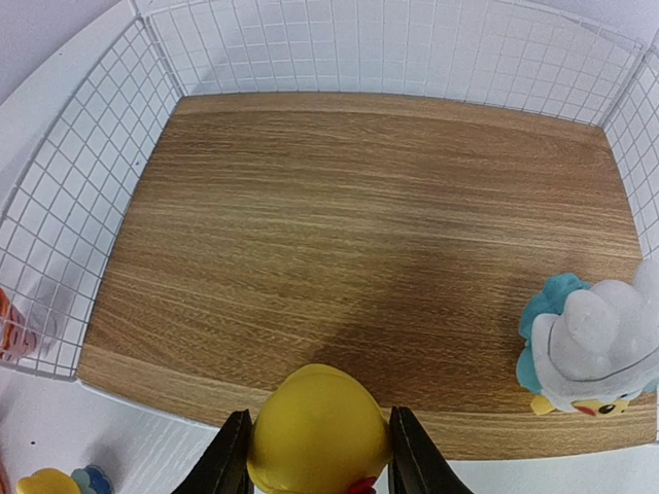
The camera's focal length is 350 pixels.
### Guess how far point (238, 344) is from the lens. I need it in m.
around 0.143 m

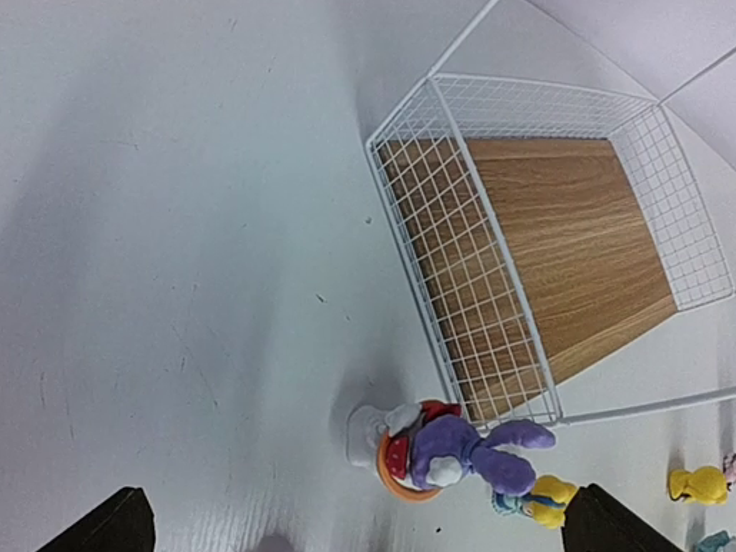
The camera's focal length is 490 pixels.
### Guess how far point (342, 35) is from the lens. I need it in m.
around 0.346 m

